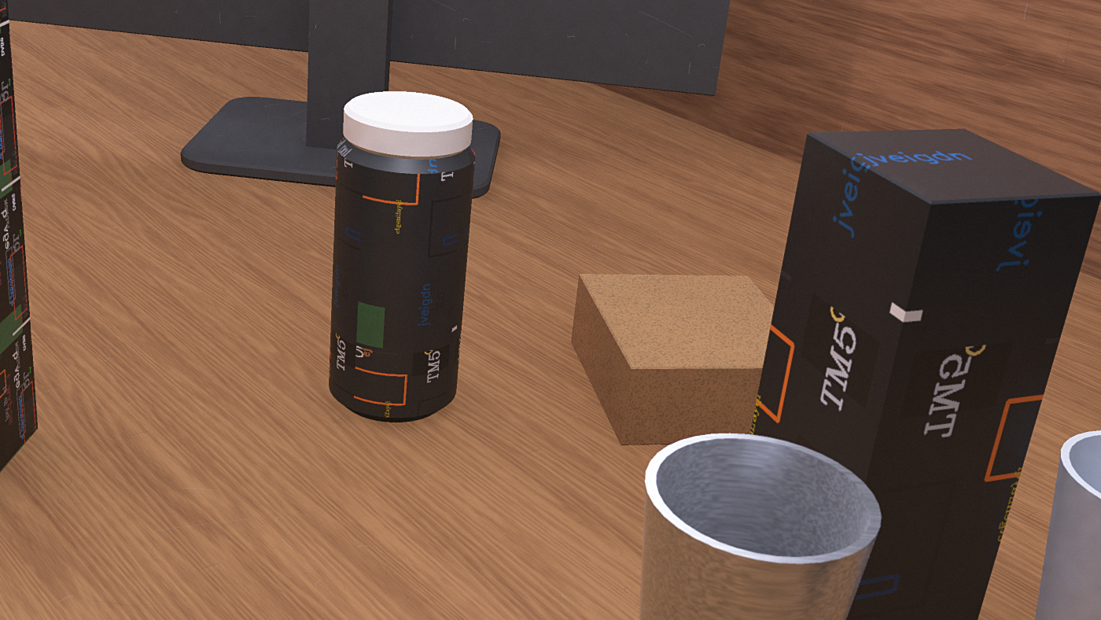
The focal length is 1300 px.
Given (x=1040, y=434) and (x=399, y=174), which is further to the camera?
(x=1040, y=434)

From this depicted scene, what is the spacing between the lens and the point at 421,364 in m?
0.60

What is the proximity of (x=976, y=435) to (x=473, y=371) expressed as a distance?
11.82 inches

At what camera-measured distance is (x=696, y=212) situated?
93.8 cm

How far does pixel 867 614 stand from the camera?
1.500ft

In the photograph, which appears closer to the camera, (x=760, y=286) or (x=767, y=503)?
(x=767, y=503)

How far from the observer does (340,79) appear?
930 mm

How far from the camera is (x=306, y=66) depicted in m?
1.19

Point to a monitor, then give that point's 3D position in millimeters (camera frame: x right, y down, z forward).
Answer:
(405,35), at (-105, -199, 942)

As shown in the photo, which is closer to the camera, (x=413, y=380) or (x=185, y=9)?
(x=413, y=380)

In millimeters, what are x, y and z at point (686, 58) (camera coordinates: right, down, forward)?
(99, -182, 943)

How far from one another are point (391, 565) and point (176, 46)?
822 mm

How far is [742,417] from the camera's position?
0.63m

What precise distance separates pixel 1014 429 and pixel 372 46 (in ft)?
1.96

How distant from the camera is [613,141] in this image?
42.35 inches

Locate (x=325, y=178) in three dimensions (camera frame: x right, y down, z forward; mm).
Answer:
(-157, -92, 904)

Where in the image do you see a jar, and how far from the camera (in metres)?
(399, 254), 0.578 metres

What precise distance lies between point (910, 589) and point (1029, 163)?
0.15 m

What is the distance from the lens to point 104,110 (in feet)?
3.32
